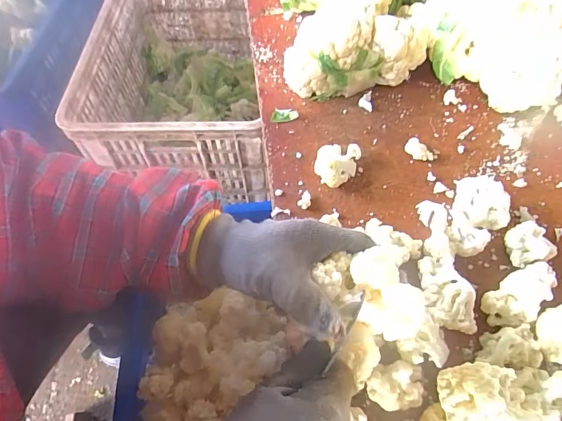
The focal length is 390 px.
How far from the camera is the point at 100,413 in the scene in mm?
668

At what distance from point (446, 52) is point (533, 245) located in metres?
0.27

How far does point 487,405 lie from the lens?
10.25 inches

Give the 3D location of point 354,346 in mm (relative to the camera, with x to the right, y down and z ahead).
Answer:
(50, 94, 268)

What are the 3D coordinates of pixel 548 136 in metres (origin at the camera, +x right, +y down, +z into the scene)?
(0.334, -0.093, 0.487)

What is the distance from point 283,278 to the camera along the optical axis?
251mm

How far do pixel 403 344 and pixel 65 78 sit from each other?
848 mm

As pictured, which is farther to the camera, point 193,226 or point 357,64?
point 357,64

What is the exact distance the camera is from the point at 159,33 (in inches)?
40.19

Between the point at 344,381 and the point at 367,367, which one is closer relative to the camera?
the point at 344,381

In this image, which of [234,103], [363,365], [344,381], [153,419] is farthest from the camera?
[234,103]

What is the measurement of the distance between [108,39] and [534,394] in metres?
0.88

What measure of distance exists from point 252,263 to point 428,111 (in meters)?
0.37

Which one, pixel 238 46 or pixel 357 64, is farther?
pixel 238 46

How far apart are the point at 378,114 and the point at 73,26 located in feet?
2.57

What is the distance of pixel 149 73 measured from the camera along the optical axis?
0.98 m

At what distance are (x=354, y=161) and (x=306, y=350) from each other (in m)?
0.26

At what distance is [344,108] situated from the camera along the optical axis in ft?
1.73

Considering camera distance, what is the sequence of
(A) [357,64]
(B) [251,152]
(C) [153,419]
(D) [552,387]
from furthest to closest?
(B) [251,152] > (A) [357,64] > (C) [153,419] > (D) [552,387]

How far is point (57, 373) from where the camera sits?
28.04 inches

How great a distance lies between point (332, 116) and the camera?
521mm

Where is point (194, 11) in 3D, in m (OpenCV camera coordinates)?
(-0.215, -0.497, 0.973)

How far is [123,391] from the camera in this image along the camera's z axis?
673mm
